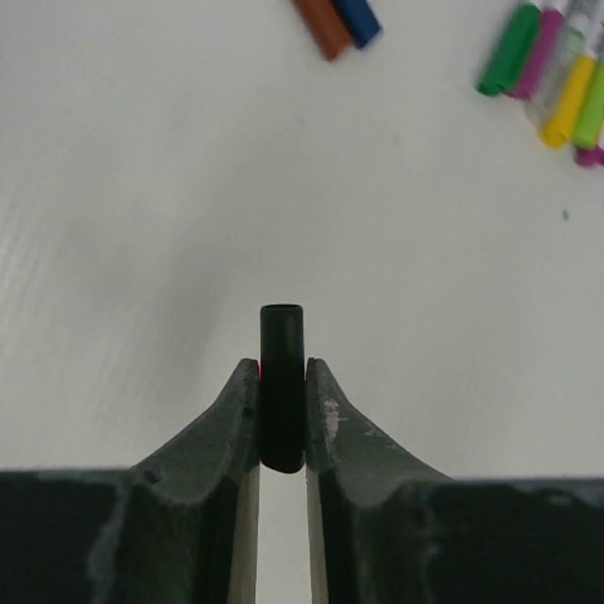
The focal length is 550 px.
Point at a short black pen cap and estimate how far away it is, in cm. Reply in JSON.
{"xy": [282, 378], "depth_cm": 13.1}
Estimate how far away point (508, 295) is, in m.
0.249
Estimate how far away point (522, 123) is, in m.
0.245
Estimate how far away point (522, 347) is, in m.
0.254
